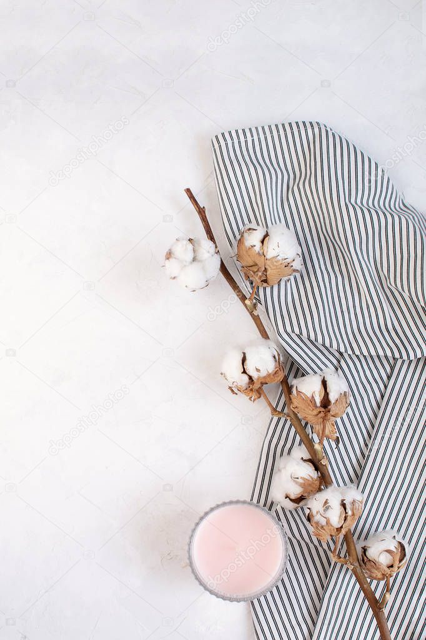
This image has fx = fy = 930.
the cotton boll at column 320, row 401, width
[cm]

That'd be about 4.6cm.

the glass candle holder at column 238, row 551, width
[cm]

That'd be about 8.1cm.

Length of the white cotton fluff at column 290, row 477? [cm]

I'd guess 5.0cm.

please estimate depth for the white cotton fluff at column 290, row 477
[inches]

Around 29.8in.

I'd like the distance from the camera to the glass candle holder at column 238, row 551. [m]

Depth: 0.768m.

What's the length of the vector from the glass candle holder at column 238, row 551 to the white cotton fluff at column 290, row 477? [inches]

Looks like 3.0in.

